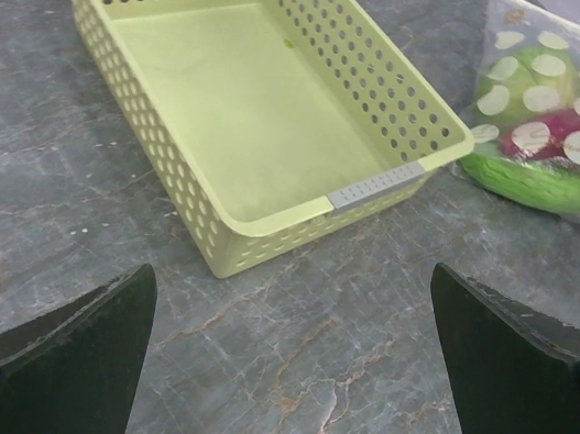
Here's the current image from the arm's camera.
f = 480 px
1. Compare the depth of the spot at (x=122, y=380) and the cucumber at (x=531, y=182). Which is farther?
cucumber at (x=531, y=182)
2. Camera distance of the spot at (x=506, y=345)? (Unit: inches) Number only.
3.7
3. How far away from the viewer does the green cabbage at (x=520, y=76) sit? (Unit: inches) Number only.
16.8
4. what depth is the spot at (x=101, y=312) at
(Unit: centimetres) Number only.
10.8
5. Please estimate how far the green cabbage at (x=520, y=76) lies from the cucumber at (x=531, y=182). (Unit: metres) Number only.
0.100
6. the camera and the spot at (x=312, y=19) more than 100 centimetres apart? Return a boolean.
false
